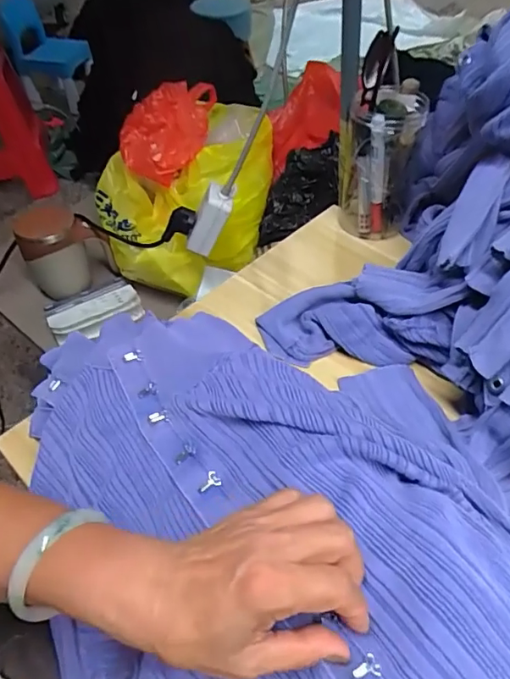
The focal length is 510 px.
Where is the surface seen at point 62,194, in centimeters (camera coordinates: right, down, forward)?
(-70.4, -53.0, 185.2)

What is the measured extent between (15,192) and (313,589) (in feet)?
6.19

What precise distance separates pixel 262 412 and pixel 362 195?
0.34 meters

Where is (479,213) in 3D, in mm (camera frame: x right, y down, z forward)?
(189, -106, 428)

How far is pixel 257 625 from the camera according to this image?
254 mm

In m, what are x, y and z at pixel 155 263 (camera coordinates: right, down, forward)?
(-0.144, -0.110, 0.735)

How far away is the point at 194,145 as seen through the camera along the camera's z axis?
77.5 centimetres

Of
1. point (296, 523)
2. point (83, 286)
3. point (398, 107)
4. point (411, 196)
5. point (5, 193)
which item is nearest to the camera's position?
point (296, 523)

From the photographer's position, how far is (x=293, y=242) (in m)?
0.61

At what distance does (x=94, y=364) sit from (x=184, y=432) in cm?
11.4

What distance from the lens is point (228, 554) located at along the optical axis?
26.7 centimetres

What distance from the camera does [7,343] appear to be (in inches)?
54.19

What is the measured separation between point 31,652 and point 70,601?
0.20 meters

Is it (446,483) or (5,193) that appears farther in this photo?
(5,193)

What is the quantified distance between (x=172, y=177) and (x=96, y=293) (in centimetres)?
21.2

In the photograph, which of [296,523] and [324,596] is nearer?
[324,596]

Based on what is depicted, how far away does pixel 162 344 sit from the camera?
1.483ft

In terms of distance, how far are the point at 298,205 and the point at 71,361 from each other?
1.533 feet

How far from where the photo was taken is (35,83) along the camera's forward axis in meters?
2.20

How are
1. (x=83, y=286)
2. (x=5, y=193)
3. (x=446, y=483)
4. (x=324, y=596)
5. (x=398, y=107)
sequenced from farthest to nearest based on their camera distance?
(x=5, y=193)
(x=83, y=286)
(x=398, y=107)
(x=446, y=483)
(x=324, y=596)

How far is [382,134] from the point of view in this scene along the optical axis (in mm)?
528

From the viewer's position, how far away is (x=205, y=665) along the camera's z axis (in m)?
0.26

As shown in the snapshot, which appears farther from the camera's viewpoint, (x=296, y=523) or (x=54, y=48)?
(x=54, y=48)
